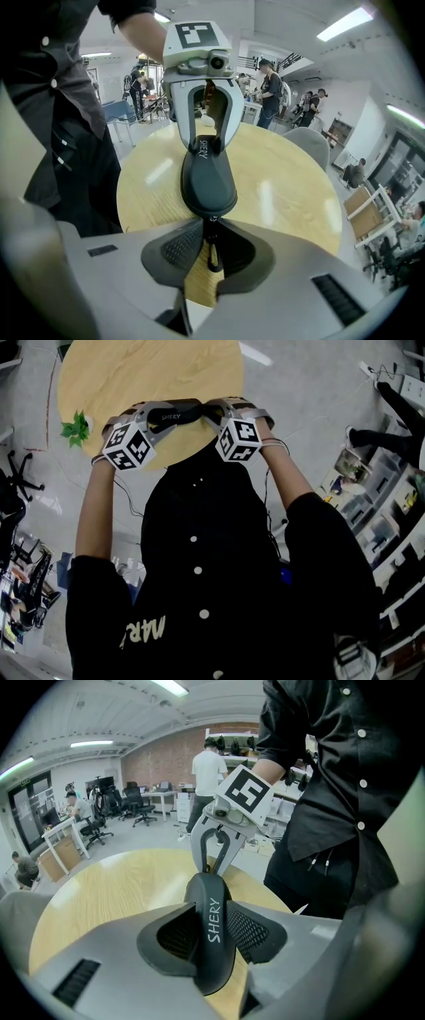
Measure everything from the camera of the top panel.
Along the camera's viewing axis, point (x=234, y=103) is 4.9 in out.
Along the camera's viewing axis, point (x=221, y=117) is 5.6 in out.
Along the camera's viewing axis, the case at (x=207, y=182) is 4.2 in out.
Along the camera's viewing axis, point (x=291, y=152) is 12.0 in out.
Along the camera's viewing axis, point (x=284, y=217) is 5.0 in out.
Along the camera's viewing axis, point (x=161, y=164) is 7.4 in out.
